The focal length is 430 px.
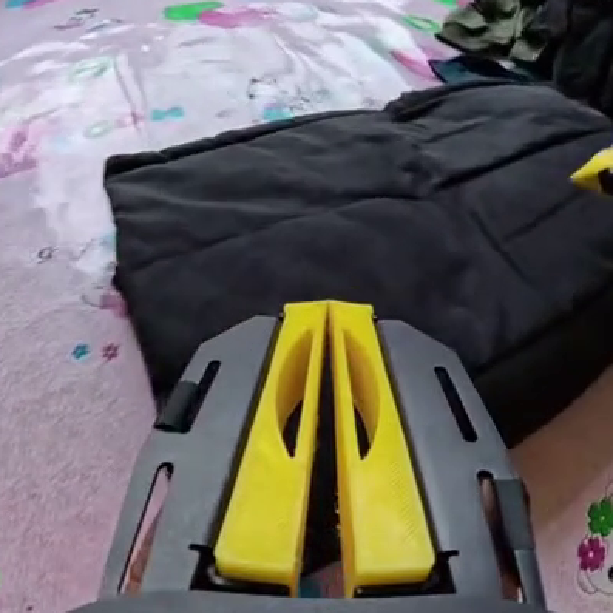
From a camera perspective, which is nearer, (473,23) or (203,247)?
(203,247)

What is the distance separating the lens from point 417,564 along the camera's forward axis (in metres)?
0.06

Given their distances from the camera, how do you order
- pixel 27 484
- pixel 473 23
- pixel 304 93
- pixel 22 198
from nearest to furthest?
1. pixel 27 484
2. pixel 22 198
3. pixel 304 93
4. pixel 473 23

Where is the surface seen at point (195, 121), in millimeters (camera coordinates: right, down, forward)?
(-172, -288, 626)

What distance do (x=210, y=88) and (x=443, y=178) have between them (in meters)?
0.46

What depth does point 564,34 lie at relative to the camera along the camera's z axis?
735 millimetres

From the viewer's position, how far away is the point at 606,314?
0.35m

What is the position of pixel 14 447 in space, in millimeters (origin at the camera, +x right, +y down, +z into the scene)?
(-279, 133, 345)

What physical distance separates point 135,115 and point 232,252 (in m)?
0.43

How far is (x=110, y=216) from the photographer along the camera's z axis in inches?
19.94

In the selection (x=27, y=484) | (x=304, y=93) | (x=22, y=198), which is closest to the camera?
(x=27, y=484)

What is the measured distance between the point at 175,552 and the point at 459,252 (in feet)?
1.18

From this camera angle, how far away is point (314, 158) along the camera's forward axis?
45.2 cm

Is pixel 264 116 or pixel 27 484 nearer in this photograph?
pixel 27 484

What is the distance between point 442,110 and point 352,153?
0.20m

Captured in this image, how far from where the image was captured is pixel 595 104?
0.73m

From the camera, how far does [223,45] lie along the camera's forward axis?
2.572ft

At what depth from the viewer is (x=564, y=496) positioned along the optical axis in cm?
35.4

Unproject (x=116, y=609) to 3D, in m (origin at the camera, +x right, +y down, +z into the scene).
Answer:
(-0.027, 0.042, 0.048)

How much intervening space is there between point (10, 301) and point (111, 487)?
253mm

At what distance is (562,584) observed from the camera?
0.31 meters

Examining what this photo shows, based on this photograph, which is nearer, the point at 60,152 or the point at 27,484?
the point at 27,484

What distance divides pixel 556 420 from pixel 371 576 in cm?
42.6
